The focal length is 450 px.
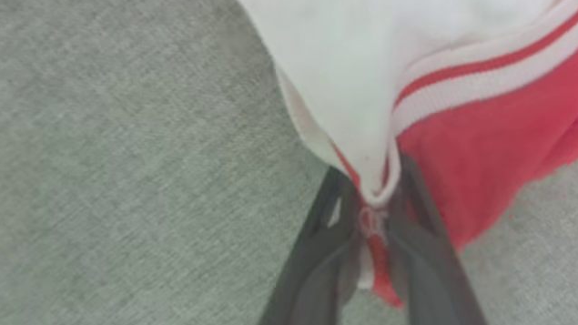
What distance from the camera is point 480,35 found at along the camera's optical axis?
3.95 inches

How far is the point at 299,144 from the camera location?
4.86 inches

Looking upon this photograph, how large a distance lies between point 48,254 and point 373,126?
10.0 cm

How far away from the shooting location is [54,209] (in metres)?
0.139

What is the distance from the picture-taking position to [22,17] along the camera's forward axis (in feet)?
0.423

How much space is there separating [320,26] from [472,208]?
0.203 ft

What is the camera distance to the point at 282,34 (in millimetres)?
107

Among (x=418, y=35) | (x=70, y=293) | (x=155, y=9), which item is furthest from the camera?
(x=70, y=293)

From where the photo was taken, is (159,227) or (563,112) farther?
(159,227)

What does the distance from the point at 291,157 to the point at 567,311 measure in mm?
99

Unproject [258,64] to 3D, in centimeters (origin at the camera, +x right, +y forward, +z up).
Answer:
(-0.8, 12.0, 2.6)

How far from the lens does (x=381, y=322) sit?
0.134 meters

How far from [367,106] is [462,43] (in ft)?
0.094

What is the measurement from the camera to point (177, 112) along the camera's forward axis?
127 mm

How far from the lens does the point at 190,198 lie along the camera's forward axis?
0.132 meters

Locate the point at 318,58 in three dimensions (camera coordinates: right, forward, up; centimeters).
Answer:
(0.7, 10.6, 2.5)

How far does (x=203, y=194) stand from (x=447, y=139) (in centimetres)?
6.8

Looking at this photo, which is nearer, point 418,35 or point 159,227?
point 418,35

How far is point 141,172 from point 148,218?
0.013 meters

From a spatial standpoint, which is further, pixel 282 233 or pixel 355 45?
pixel 282 233

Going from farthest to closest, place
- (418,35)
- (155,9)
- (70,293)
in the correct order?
(70,293)
(155,9)
(418,35)

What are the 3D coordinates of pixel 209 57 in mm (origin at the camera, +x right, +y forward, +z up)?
(-20, 122, 28)

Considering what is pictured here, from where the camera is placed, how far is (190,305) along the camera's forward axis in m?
0.140
